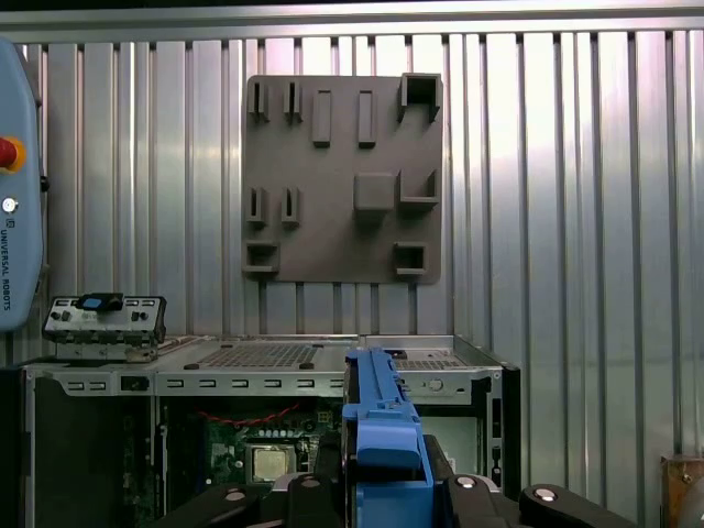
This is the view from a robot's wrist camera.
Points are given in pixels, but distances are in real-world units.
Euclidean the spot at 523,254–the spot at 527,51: 21.9 centimeters
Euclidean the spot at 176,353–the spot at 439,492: 29.4 centimeters
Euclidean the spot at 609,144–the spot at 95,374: 52.2 centimeters
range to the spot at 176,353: 35.7 centimeters
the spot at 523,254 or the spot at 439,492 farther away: the spot at 523,254
